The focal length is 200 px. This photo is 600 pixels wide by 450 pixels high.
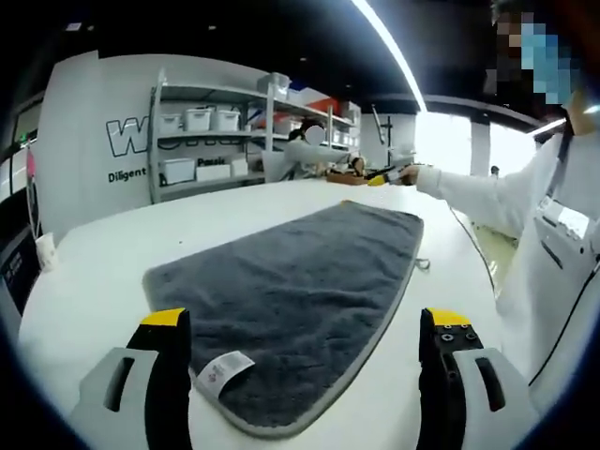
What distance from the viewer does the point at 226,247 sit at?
0.366m

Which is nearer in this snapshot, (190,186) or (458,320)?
(458,320)

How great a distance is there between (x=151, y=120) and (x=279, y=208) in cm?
233.6

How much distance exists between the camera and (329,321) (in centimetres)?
20.1

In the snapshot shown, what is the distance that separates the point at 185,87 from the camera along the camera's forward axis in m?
1.459

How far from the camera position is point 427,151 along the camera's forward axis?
4781 millimetres

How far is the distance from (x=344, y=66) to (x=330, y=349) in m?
4.125

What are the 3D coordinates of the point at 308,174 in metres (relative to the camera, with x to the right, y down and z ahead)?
(0.043, -0.455, 1.782)

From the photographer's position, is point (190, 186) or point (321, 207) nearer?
point (321, 207)

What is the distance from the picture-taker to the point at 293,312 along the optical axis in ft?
0.703

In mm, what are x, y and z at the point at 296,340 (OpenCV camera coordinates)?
(-7, 116, 174)

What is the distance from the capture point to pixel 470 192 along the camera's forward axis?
38.7 centimetres

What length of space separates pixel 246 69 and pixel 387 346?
12.077 ft

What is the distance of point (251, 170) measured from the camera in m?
2.962

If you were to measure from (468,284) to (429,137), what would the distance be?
6.206 m

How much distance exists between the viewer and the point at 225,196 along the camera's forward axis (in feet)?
2.933

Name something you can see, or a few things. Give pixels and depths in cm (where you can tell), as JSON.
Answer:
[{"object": "small white care label", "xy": [222, 372], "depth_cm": 12.0}, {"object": "large white table", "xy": [104, 253]}, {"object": "dark grey towel", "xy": [300, 301], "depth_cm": 23.4}]

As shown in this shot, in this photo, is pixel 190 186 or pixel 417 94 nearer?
pixel 190 186
